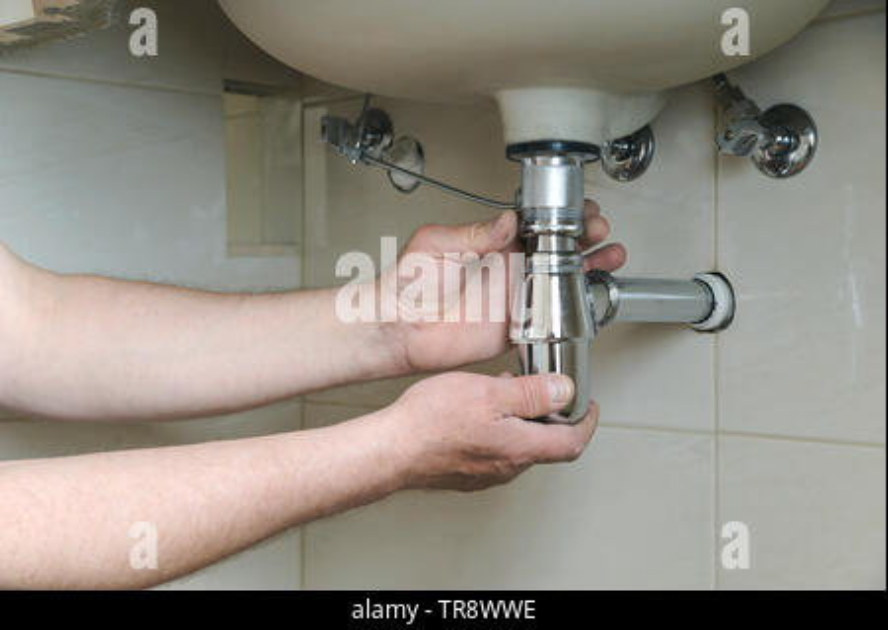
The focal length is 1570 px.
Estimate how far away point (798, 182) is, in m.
1.09
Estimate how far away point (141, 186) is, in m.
1.32
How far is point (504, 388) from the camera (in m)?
0.99
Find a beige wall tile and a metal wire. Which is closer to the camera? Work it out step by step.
Beige wall tile: at (537, 524), depth ≈ 128.1 cm
Metal wire: at (439, 184), depth ≈ 113.9 cm
Compare the depths: 113.9 < 128.1
Closer: metal wire
